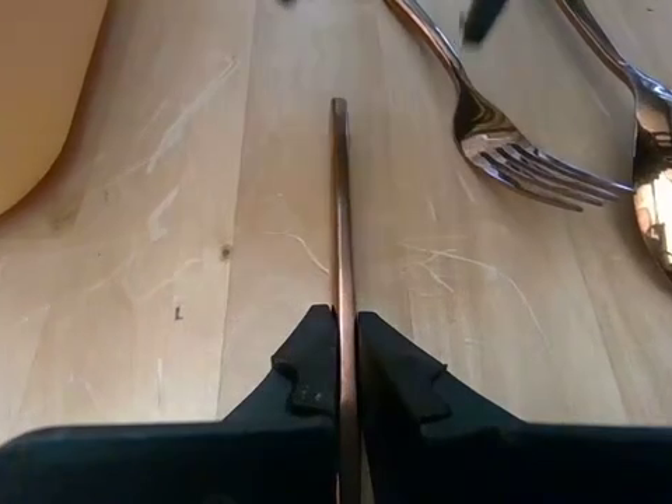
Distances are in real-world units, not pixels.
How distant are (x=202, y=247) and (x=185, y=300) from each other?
0.046 ft

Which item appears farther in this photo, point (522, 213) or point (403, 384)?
point (522, 213)

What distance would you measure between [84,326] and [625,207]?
13.3 centimetres

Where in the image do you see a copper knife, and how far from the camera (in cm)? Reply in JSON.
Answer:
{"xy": [338, 223], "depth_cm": 11.2}

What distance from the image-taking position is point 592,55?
14.1 cm

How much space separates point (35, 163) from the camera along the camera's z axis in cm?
11.1

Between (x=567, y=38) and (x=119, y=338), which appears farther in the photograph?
(x=567, y=38)

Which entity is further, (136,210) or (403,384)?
(136,210)

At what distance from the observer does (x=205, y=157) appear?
0.394ft

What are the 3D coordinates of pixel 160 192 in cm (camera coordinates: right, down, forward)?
(-4.5, -1.5, 11.5)

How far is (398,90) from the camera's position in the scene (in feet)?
0.43

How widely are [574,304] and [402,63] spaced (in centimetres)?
8.3

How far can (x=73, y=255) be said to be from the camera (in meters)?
0.11

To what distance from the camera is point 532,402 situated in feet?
0.31

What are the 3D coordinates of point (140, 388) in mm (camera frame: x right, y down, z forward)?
(-41, 29, 93)

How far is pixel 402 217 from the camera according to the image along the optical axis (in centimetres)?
11.4

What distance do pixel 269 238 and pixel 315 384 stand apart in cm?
4.9

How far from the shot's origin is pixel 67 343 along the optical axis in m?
0.10
